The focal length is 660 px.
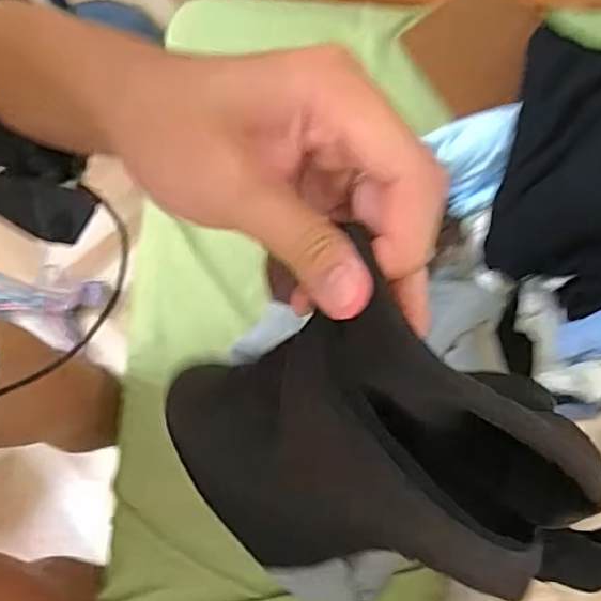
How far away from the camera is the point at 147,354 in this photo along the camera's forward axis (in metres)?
0.938

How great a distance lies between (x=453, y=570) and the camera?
54.2cm

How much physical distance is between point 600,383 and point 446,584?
310mm

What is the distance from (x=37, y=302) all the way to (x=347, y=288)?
1397 millimetres

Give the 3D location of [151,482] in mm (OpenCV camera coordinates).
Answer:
(-189, 247, 893)

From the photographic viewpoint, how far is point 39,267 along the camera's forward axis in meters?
1.514

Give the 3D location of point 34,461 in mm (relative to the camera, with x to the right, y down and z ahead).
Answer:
(-517, 335, 1401)

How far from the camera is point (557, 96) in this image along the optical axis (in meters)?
0.845

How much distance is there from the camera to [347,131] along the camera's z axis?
0.749 feet

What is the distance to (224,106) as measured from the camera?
0.239 meters

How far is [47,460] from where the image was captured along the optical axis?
4.622ft

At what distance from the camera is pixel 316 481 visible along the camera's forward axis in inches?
22.43

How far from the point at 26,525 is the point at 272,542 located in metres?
0.880

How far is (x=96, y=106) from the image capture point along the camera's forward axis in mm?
259

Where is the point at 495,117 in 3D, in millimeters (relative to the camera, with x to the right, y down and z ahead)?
(260, -233, 860)
